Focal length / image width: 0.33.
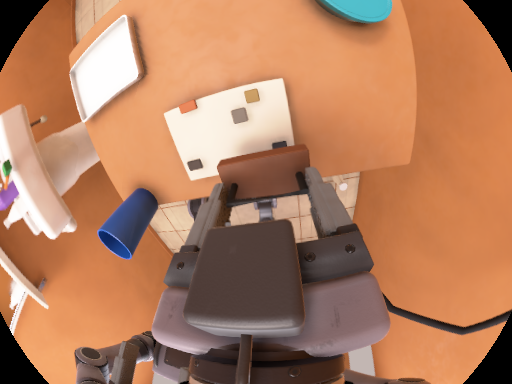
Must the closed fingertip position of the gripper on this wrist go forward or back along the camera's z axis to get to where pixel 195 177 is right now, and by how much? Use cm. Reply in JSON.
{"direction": "forward", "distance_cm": 8.6}

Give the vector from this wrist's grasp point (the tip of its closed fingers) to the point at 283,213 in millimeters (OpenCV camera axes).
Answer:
(212, 178, 1198)

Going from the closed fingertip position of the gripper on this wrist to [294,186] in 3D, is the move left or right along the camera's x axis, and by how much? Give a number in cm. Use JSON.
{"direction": "right", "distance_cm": 2.9}

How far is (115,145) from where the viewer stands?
0.225 metres

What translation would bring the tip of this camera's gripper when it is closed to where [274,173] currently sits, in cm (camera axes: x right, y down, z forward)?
(0.8, -1.4, 0.5)

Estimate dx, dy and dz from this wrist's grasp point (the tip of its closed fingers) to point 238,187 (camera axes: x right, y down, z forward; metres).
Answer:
(-0.028, -0.001, 0.016)

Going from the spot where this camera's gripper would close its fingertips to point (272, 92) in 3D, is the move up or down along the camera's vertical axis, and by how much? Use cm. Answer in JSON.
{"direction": "up", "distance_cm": 11.1}

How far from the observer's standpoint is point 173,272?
0.070 m

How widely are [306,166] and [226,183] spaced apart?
8.1cm

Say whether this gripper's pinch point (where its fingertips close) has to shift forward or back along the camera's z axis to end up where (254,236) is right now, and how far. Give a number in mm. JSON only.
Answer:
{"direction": "back", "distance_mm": 106}

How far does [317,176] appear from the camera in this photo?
0.420ft

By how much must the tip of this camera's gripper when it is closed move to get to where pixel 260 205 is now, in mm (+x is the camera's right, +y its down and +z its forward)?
(9, 61, 557)

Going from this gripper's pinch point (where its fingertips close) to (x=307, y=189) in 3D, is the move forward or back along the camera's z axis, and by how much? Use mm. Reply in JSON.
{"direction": "back", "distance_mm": 21}

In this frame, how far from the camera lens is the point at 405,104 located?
0.542 ft

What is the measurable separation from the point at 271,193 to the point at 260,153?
1.69 inches

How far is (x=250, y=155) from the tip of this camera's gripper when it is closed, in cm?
3.6

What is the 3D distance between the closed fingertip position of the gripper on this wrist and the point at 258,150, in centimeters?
7.8

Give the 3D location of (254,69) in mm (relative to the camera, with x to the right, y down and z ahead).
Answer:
(-2, -147, 168)

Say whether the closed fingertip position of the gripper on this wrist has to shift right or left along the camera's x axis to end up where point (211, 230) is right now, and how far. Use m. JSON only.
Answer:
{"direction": "left", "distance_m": 0.026}

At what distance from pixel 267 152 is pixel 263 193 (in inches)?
1.69
